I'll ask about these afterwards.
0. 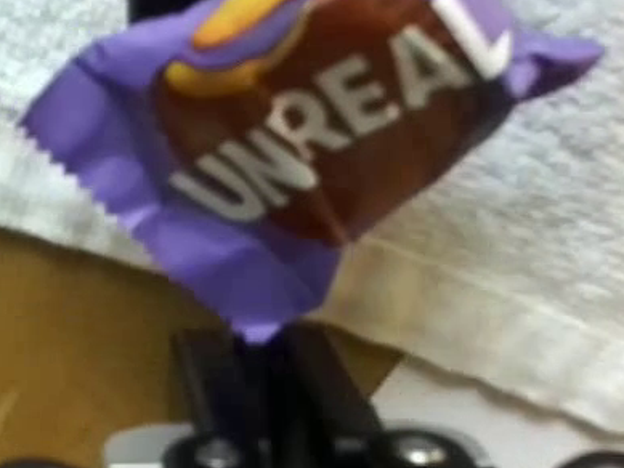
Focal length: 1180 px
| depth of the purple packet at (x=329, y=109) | 5 inches |
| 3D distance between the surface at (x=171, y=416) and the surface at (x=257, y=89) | 3 inches |
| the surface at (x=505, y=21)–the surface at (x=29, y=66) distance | 3 inches |
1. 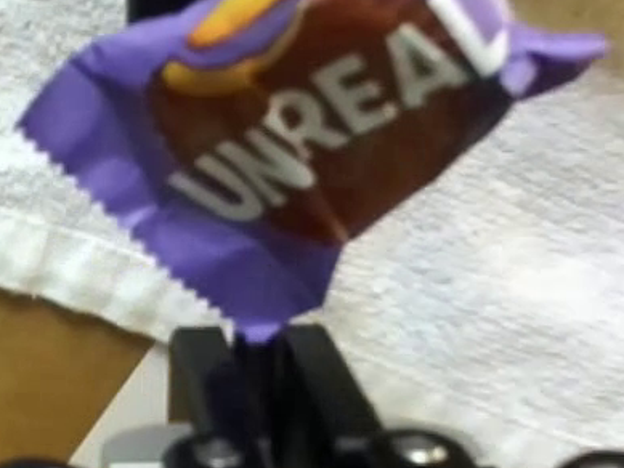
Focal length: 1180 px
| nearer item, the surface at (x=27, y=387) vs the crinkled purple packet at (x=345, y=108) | the crinkled purple packet at (x=345, y=108) |
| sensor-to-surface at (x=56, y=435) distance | 10 inches |
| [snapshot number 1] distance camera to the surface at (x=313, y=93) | 5 inches |
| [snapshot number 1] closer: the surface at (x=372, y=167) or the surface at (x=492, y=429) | the surface at (x=372, y=167) |
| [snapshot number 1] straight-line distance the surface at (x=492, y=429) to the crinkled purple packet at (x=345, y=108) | 6 inches |
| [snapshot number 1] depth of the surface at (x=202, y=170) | 6 inches |
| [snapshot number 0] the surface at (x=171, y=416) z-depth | 8 inches |
